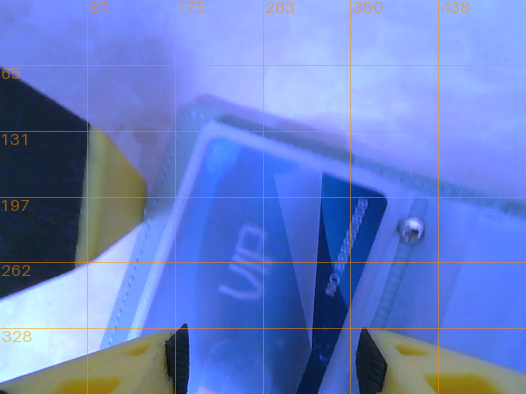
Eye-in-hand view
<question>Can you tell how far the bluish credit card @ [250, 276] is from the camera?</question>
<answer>Depth: 12.6 cm.</answer>
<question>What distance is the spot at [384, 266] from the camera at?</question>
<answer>The spot at [384, 266] sits about 11.5 cm away.</answer>
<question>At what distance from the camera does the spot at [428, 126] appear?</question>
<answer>That's 11.6 cm.</answer>
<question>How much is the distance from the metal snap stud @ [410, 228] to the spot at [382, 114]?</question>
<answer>Somewhere around 3.6 cm.</answer>
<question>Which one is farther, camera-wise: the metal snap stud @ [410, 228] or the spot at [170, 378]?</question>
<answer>The metal snap stud @ [410, 228] lies farther out.</answer>
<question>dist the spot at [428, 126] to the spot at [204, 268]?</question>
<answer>I'd say 8.2 cm.</answer>
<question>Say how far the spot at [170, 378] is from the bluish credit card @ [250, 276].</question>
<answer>roughly 4.7 cm</answer>
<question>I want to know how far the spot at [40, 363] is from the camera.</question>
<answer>Maybe 14.6 cm.</answer>
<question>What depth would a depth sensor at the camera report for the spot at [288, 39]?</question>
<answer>13.1 cm, roughly.</answer>
